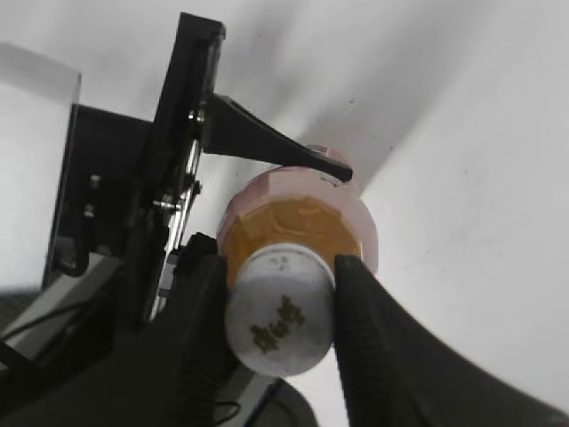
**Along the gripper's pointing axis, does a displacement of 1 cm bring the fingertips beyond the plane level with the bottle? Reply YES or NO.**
NO

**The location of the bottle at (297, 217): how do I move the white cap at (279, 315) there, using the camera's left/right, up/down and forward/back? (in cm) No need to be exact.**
1 cm to the right, then 2 cm up, then 4 cm forward

